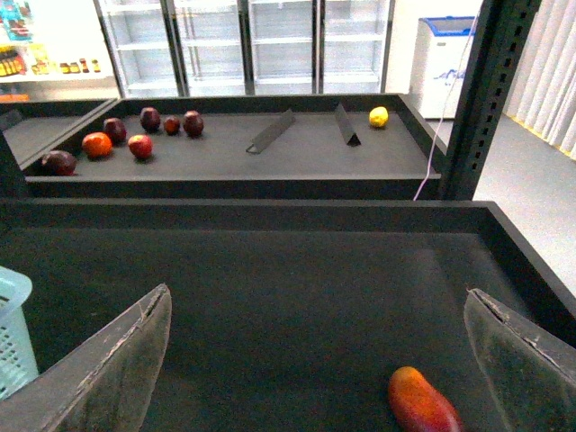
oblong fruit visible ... 1.
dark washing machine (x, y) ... Dark washing machine not visible.
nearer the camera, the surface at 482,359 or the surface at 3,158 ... The surface at 482,359.
